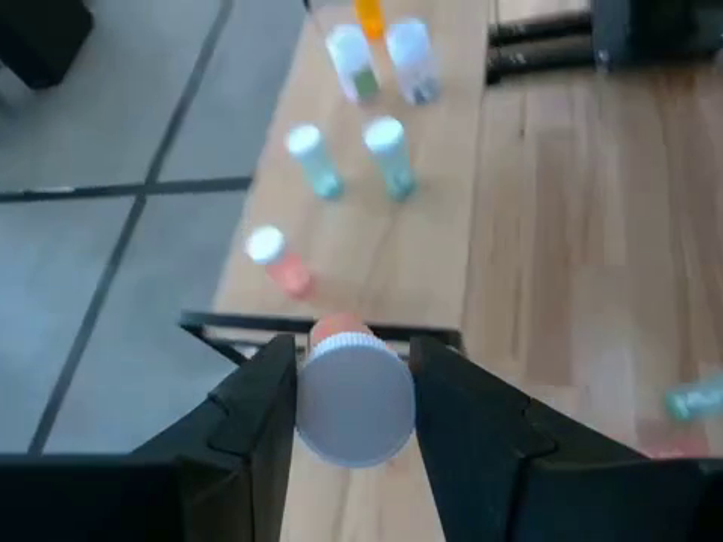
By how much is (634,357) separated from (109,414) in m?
1.56

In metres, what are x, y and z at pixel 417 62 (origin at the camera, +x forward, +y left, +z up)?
(0.398, -0.044, 0.168)

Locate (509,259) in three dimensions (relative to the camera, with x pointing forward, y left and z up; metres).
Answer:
(0.487, -0.142, 0.011)

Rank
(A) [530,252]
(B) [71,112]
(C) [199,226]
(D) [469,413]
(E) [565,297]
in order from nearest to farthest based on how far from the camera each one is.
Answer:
(D) [469,413] < (E) [565,297] < (A) [530,252] < (C) [199,226] < (B) [71,112]

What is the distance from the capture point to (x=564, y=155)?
20.65 inches

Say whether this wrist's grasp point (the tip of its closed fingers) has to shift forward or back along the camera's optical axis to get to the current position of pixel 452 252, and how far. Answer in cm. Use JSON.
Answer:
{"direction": "forward", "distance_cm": 23.4}

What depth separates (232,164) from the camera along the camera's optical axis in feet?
6.22

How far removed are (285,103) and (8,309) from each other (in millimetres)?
2046

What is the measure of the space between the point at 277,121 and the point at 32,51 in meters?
2.86

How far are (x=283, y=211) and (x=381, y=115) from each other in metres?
0.12

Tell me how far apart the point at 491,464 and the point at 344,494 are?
1.301 ft

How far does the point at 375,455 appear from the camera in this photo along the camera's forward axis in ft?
0.33

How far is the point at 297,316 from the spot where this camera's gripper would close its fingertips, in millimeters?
251

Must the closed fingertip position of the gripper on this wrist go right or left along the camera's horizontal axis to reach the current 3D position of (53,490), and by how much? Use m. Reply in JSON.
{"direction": "left", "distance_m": 0.021}

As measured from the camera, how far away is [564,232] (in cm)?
48.4

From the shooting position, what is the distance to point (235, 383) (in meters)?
0.08

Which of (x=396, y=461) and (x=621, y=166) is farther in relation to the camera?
(x=621, y=166)

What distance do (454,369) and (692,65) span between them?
1.953 ft

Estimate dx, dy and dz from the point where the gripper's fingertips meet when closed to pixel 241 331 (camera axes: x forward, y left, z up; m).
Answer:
(0.239, 0.087, -0.024)

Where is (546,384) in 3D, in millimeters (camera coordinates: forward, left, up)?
(424, -154, -96)

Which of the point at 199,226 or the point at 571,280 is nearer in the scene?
the point at 571,280

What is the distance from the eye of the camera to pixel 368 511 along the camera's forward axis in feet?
1.36

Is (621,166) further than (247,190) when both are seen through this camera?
No

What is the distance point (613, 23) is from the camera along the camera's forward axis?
1.823ft

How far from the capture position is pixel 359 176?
402mm

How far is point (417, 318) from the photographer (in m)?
0.33

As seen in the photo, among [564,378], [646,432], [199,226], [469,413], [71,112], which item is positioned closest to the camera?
[469,413]
